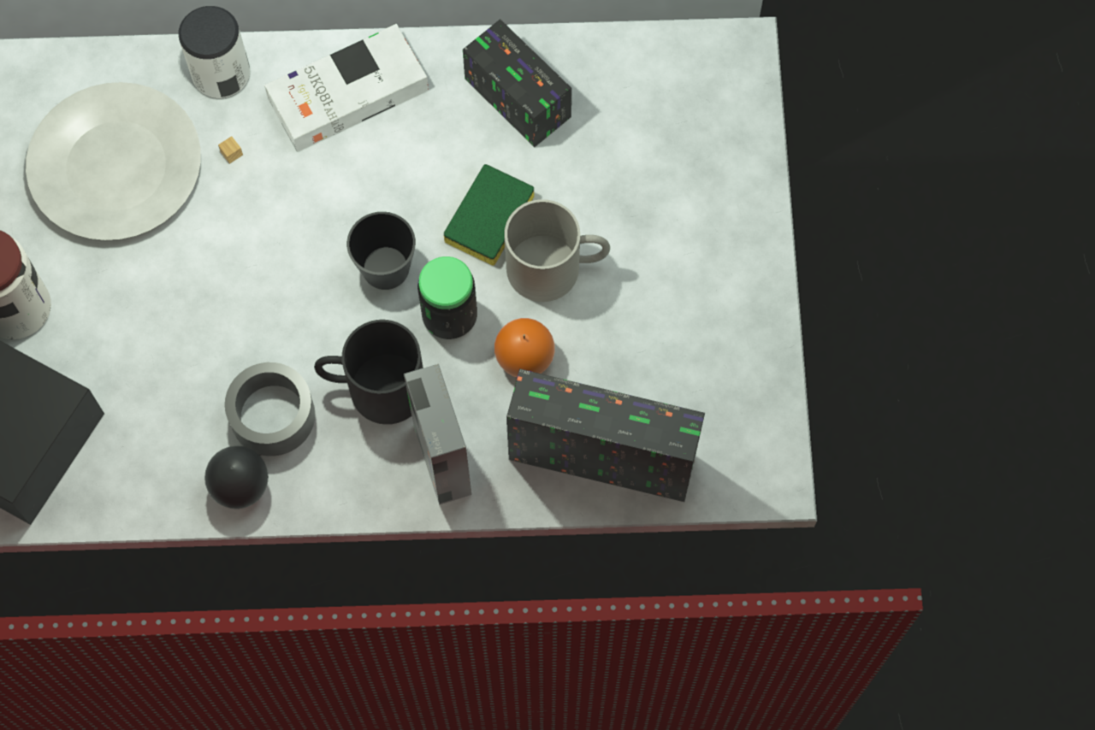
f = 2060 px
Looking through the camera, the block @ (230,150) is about 255 cm away.
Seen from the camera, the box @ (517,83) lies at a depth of 252 cm.
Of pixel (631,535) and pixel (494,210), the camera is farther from pixel (631,535).
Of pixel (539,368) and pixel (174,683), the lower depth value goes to pixel (174,683).
